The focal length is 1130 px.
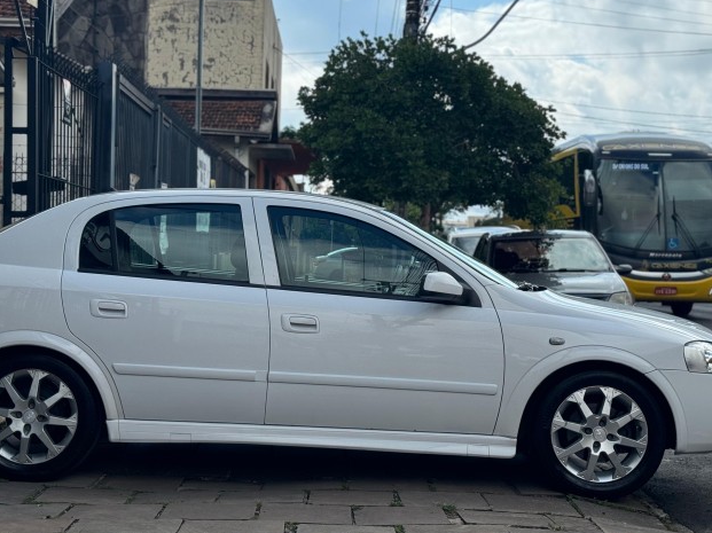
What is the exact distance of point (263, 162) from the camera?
124 ft

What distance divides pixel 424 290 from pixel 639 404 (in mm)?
1262

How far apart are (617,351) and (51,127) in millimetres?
5690

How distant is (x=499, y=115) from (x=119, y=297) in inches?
551

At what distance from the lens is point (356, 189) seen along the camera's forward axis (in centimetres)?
1933

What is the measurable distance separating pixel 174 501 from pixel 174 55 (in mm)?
37785

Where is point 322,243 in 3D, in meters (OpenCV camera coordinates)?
(-0.18, -0.12, 6.08)

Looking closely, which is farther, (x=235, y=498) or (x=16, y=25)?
(x=16, y=25)

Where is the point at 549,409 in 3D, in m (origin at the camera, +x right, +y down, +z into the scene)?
(1.00, 0.74, 5.90)

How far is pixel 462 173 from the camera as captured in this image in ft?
62.8

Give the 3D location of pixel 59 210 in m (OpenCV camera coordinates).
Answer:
(-1.61, -0.30, 6.10)

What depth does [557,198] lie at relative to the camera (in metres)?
20.0

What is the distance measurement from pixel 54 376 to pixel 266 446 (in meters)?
1.64

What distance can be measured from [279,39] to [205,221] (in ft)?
154

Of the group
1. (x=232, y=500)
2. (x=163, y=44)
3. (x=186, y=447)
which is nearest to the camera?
(x=232, y=500)

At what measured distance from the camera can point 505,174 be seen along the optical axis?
19.4 m

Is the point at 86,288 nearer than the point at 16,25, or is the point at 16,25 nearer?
the point at 86,288

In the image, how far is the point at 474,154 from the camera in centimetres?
1924

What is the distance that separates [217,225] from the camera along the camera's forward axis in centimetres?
608

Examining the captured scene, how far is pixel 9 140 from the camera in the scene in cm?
895

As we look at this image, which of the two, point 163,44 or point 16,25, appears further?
point 163,44

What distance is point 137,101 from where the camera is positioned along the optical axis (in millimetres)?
12733

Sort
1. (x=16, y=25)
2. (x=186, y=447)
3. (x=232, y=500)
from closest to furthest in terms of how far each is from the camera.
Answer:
(x=232, y=500)
(x=186, y=447)
(x=16, y=25)
